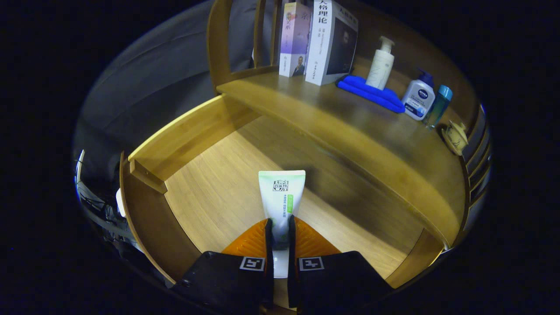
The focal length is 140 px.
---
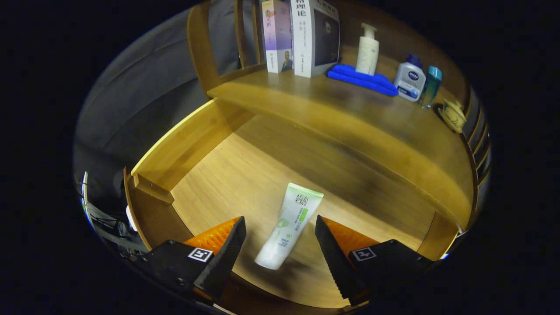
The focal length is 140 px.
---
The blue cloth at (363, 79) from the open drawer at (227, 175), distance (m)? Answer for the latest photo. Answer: 0.308
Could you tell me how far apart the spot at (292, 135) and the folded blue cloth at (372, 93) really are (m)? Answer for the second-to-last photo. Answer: 0.187
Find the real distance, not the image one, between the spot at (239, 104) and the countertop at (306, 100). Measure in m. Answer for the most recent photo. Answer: 0.087
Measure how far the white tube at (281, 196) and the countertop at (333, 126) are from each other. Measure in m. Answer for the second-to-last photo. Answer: 0.097
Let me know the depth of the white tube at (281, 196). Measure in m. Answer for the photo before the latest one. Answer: 0.138
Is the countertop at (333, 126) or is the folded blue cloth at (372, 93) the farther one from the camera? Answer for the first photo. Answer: folded blue cloth
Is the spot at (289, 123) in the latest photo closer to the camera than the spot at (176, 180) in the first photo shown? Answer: Yes
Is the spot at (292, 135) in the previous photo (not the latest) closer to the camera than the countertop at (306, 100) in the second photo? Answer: No
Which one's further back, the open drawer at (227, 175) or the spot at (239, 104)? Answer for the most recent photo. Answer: open drawer at (227, 175)
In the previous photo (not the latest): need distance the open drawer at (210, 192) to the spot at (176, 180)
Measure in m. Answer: 0.087
